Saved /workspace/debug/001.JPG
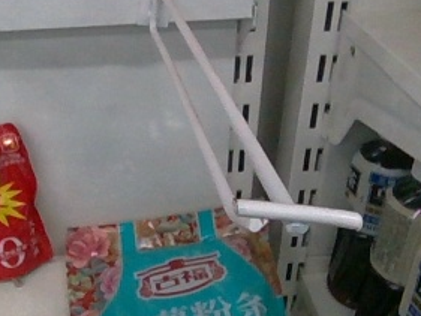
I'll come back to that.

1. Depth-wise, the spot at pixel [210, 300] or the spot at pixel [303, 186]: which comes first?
spot at pixel [210, 300]
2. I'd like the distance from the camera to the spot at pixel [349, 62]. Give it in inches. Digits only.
20
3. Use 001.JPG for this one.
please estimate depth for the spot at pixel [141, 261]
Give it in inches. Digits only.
21
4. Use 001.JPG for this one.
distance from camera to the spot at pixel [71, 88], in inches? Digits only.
20
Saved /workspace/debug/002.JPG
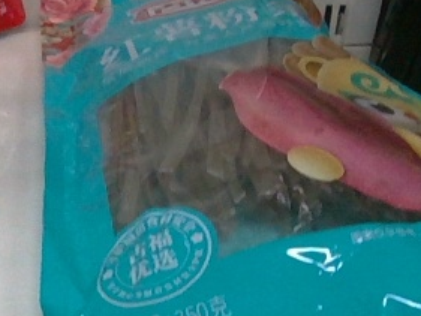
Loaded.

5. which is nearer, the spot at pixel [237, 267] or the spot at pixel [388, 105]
spot at pixel [237, 267]
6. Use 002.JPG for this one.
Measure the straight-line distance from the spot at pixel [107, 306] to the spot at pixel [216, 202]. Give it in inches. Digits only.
2
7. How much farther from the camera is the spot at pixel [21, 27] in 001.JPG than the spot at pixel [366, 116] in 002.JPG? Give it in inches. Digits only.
7
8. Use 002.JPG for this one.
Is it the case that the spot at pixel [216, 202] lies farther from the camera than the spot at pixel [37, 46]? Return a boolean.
false
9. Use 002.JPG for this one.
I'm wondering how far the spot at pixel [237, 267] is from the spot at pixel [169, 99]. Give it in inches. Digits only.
5
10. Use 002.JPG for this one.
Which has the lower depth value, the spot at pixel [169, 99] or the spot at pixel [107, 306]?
spot at pixel [107, 306]
